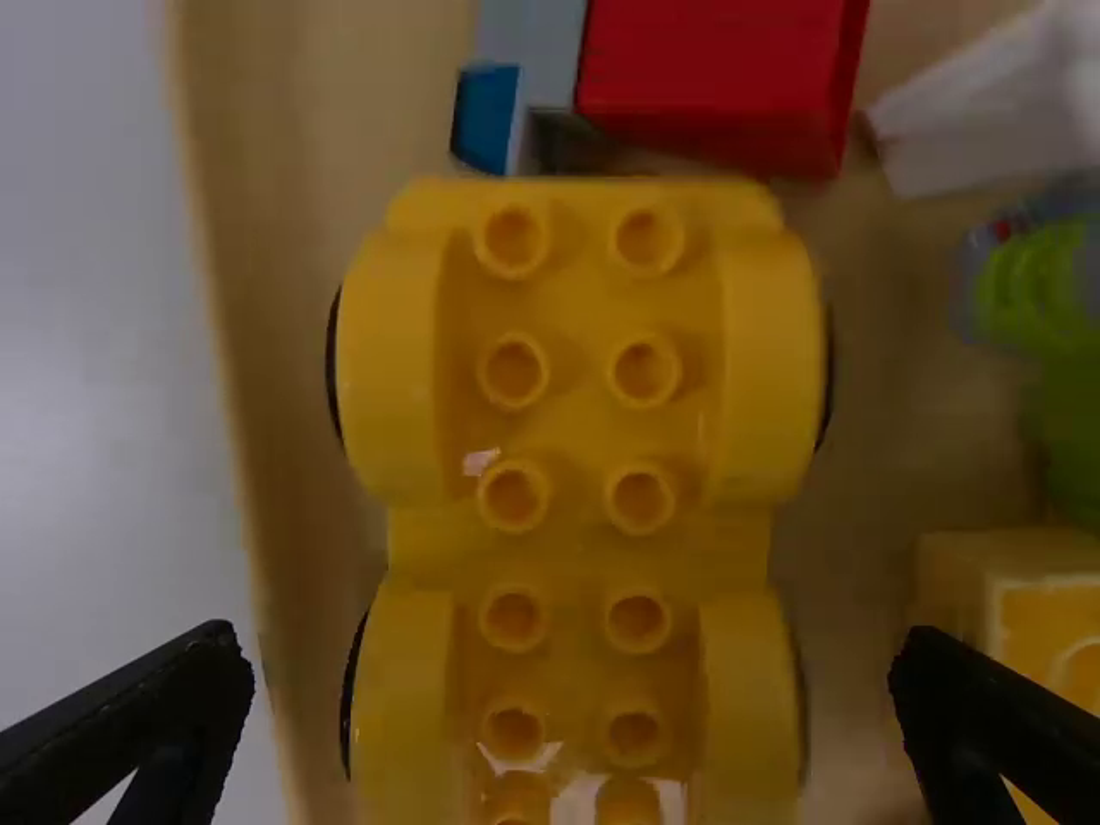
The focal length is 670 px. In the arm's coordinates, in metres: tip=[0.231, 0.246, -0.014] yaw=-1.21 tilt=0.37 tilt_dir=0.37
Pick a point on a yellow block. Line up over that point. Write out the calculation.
Yellow block: pixel (1032, 600)
Going straight down, the gripper lands at: (568, 662)
Error right in the picture: about 0.061 m
Error up in the picture: about 0.010 m
Picture right, in the arm's axes = (cos(yaw), sin(yaw)) = (cos(-1.21), sin(-1.21)) = (0.353, -0.936)
Picture up, in the arm's axes = (-sin(yaw), cos(yaw)) = (0.936, 0.353)
Move = error right * picture right + error up * picture up = 0.061 * (0.353, -0.936) + 0.010 * (0.936, 0.353) = (0.031, -0.054) m
Goal = tip + move = (0.231, 0.246) + (0.031, -0.054) = (0.262, 0.192) m
Distance to move = sqrt(0.031^2 + (-0.054)^2) = 0.062 m
Lined up to begin with (within 0.02 m)? 0.062 >= 0.02, so no
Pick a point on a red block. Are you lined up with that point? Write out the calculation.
Red block: pixel (724, 78)
Going straight down, the gripper lands at: (568, 662)
Error right in the picture: about 0.017 m
Error up in the picture: about 0.074 m
Picture right, in the arm's axes = (cos(yaw), sin(yaw)) = (cos(-1.21), sin(-1.21)) = (0.353, -0.936)
Picture up, in the arm's axes = (-sin(yaw), cos(yaw)) = (0.936, 0.353)
Move = error right * picture right + error up * picture up = 0.017 * (0.353, -0.936) + 0.074 * (0.936, 0.353) = (0.075, 0.010) m
Goal = tip + move = (0.231, 0.246) + (0.075, 0.010) = (0.306, 0.256) m
Distance to move = sqrt(0.075^2 + 0.010^2) = 0.076 m
Lined up (within 0.02 m)? 0.076 >= 0.02, so no
